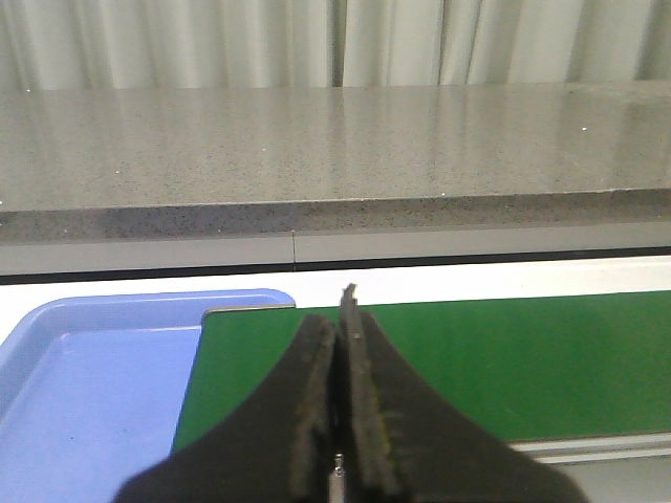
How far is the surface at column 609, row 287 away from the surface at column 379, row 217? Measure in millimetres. ~271 mm
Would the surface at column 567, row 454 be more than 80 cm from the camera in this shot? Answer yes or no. No.
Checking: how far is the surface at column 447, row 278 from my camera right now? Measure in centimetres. 60.8 cm.
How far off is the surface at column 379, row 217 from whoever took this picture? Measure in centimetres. 60.2 cm, roughly.
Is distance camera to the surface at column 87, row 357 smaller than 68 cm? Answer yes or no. Yes.
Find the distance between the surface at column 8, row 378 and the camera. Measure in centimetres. About 43.6 cm.
